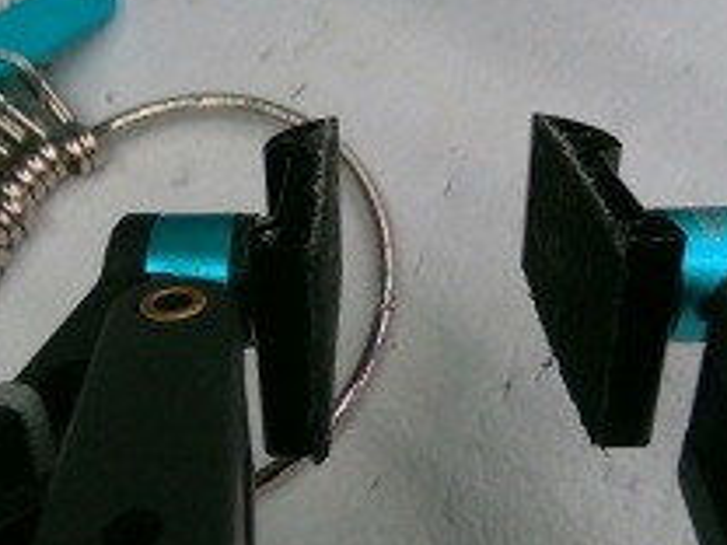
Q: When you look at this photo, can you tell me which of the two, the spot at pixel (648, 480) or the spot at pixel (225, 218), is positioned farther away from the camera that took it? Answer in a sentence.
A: The farther one is the spot at pixel (648, 480).
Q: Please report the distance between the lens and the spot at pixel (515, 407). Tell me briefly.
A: Around 13.3 centimeters.
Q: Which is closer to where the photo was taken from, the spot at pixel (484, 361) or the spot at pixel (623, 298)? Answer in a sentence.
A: The spot at pixel (623, 298) is nearer.
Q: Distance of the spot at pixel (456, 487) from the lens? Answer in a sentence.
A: Its depth is about 12.8 centimeters.
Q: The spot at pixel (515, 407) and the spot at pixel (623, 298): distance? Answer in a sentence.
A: That's roughly 5.8 centimeters.
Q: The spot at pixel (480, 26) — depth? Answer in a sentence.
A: The camera is 17.4 centimeters from the spot at pixel (480, 26).
